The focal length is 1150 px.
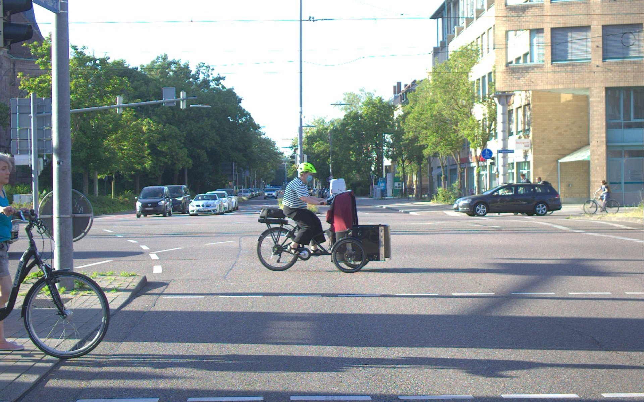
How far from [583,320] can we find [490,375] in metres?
3.27

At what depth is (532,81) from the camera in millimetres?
66607

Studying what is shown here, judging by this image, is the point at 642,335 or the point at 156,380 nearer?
the point at 156,380

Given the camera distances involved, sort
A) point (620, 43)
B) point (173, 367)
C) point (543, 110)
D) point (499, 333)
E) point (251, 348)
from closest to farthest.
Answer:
point (173, 367) → point (251, 348) → point (499, 333) → point (620, 43) → point (543, 110)

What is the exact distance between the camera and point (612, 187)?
6516 centimetres

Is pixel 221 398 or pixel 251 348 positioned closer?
pixel 221 398

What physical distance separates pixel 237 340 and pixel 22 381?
2.57 metres

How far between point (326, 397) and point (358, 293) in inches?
248

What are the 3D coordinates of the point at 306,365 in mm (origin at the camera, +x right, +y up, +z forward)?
(-108, -1323, 9053)

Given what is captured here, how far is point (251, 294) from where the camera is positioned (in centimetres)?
1419

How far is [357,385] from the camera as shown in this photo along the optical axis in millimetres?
8207

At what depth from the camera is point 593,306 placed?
511 inches

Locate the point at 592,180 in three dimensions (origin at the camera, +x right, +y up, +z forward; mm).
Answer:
(18200, 1079, 76829)

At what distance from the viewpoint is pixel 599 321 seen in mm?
11592

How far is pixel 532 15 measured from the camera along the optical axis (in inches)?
2624

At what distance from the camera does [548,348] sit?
9852 millimetres

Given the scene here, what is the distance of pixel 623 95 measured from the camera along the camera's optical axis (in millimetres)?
67179

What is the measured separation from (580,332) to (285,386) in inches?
148

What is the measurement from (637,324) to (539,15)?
187 feet

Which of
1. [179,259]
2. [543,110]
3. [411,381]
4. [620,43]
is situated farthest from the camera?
[543,110]

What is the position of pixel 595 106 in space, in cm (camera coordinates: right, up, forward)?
(1842, 600, 7677)

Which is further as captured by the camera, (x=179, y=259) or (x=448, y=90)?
(x=448, y=90)

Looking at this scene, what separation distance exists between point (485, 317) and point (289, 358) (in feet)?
10.7
